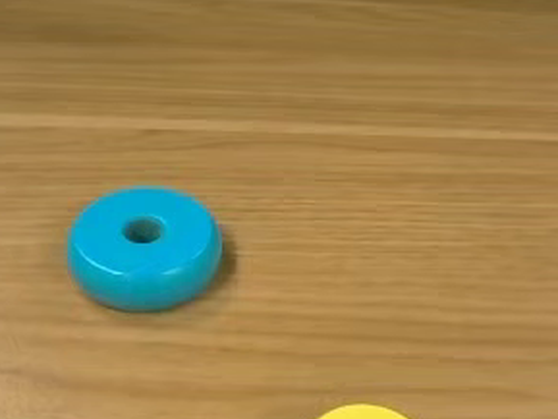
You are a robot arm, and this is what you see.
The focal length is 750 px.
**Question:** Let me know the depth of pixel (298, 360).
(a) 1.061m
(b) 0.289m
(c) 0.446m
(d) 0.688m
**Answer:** (b)

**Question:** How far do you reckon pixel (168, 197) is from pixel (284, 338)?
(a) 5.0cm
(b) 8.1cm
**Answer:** (b)

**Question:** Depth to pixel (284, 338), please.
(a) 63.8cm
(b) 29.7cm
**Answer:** (b)

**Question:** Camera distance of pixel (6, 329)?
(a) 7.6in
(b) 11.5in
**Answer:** (b)

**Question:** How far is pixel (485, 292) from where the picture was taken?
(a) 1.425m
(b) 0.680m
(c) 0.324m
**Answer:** (c)

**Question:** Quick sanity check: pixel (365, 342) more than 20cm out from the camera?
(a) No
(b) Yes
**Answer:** (b)

